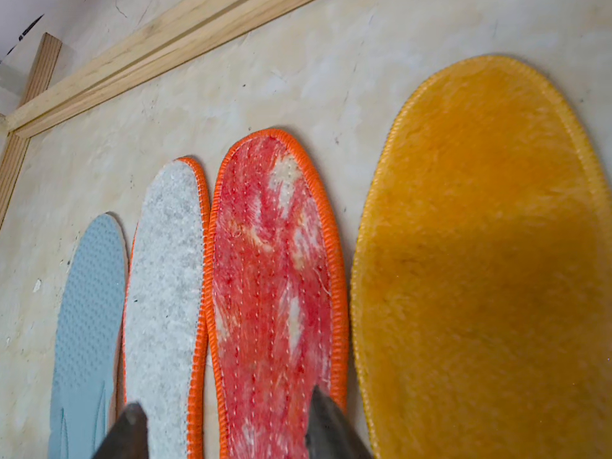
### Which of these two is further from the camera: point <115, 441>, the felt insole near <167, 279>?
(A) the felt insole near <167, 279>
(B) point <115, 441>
(A) the felt insole near <167, 279>

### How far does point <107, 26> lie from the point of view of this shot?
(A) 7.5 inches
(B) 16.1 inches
(B) 16.1 inches

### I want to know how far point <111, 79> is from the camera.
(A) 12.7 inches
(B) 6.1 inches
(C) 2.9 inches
(A) 12.7 inches

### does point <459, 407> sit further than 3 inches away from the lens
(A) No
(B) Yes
(B) Yes

